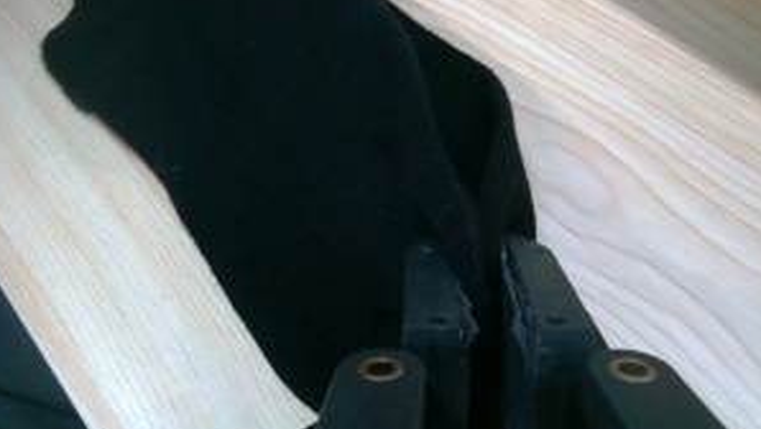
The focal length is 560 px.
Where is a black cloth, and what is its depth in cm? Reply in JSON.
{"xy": [317, 128], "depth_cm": 13.7}
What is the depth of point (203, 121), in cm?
15.3
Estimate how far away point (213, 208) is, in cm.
14.4
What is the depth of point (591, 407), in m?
0.065
